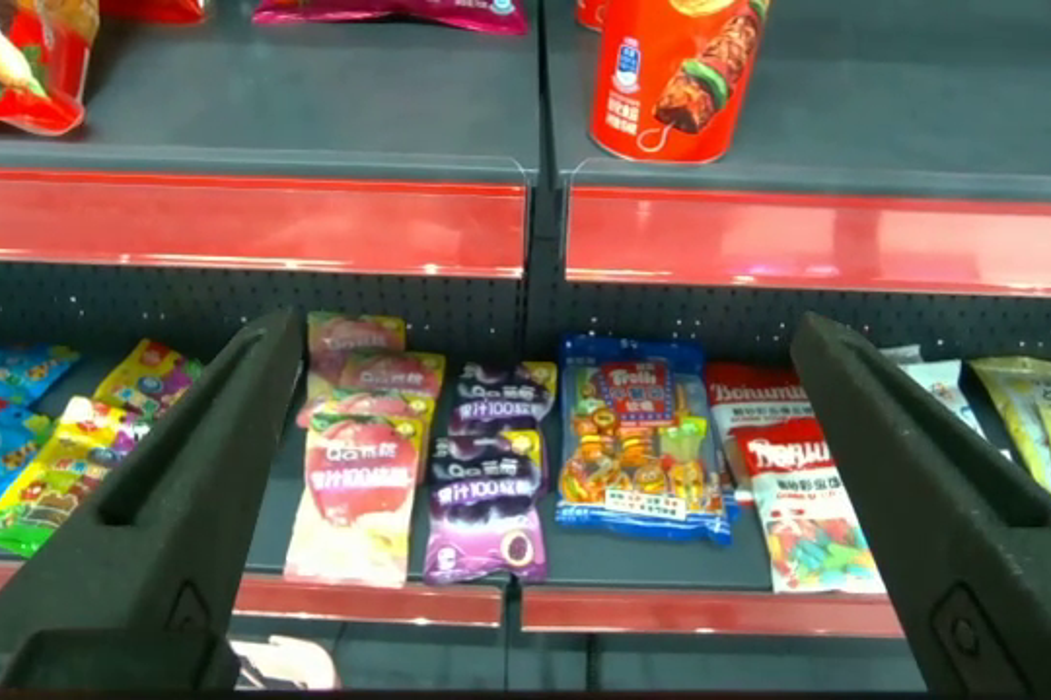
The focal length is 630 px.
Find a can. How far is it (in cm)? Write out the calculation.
Pixel: (680, 45)
Edges: (597, 65), (746, 86)
Apparent span = √((746 − 597)² + (86 − 65)²) = 150 px
True span ≈ 6.1 cm
Distance = focal length × true span / apparent span = 630 × 6.1 / 150 = 25.6 cm
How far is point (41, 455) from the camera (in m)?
0.659
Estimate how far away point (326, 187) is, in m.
0.263
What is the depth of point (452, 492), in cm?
61.3
